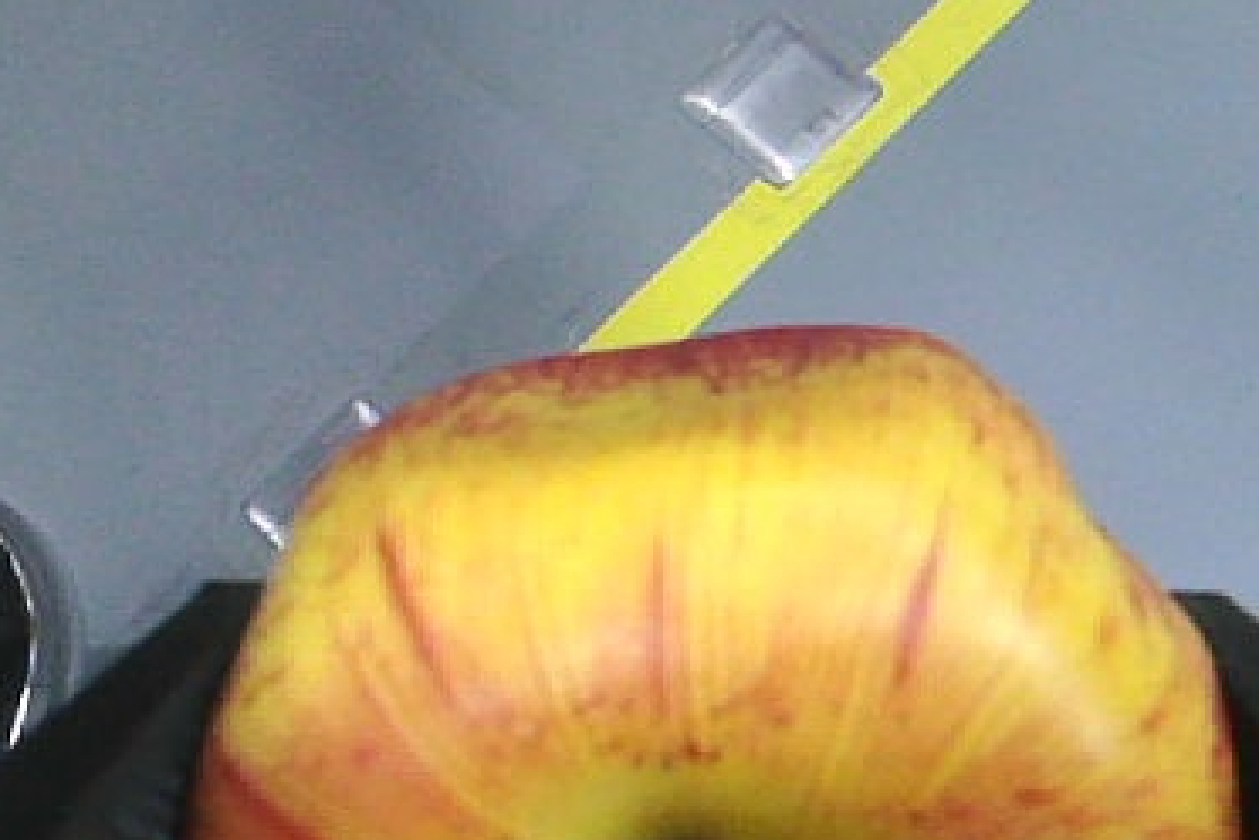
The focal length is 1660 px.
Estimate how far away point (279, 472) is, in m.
1.221
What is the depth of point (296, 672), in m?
0.098
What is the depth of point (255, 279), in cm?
129.5
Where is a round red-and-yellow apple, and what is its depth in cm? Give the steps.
Location: (715, 767)
Opposite edges: (208, 743), (1226, 743)
Span in pixels = 1226 − 208 = 1018 px
Actual span ≈ 6.1 cm
Depth = focal length × actual span / span in pixels = 1660 × 6.1 / 1018 = 9.9 cm
